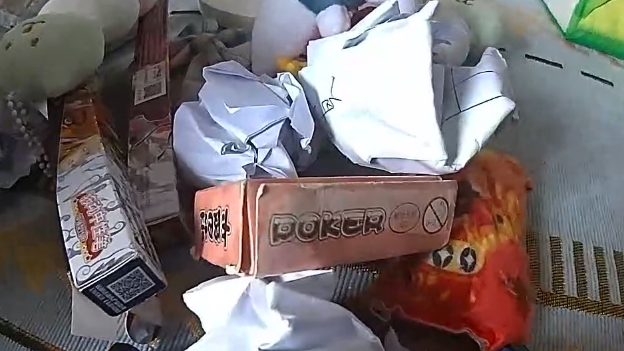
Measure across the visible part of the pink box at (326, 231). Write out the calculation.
Physical span ≈ 1.9 cm
Endpoints: (325, 177), (328, 268)
Span in the image = sqrt((328 - 325)^2 + (268 - 177)^2) = 91 px
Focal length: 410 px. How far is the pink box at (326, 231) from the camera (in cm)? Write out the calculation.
Depth = focal length * physical span / span in the image = 410 * 1.9 / 91 = 8.6 cm
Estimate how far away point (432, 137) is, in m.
0.098
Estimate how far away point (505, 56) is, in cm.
21.3
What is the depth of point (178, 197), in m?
0.126
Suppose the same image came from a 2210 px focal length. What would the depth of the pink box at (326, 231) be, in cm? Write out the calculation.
Depth = focal length * physical span / span in the image = 2210 * 1.9 / 91 = 46.1 cm
